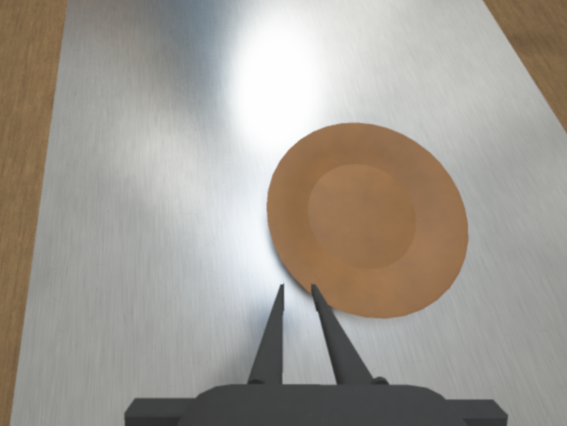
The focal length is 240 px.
What's the distance from my viewpoint to the plate at [367, 220], in m? No need to be exact. Tell me briefly.
Maybe 0.30m.
Find the depth of the point at [416, 211]. Give it in m. No need to be exact. Tell me briefly.
0.31m from the camera.
The point at [540, 176] is how far from the camera, in m? No need to be exact. Tell me briefly.
Around 0.34m.
distance camera the point at [26, 113]
Give it in m. No need to be exact. Answer in a sentence.
I'd estimate 1.12m.
How far off is the point at [19, 273] from whoever took this picture, in m? No need to be exact. Tell me briefly.
0.90m or so.
At what distance from the camera does the point at [496, 179] appear, in m? No need to be exact. Answer in a sentence.
The point at [496, 179] sits about 0.33m away.
Distance of the point at [189, 235] from camera < 0.38m? Return a boolean.
True
